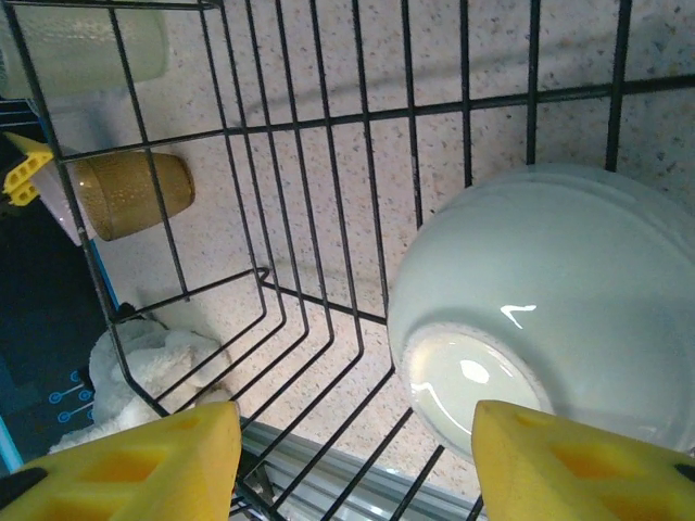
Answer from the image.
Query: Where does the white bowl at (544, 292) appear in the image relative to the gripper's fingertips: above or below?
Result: Above.
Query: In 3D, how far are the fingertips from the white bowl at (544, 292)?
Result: 5.7 cm.
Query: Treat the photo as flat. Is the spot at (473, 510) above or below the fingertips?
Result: Below.
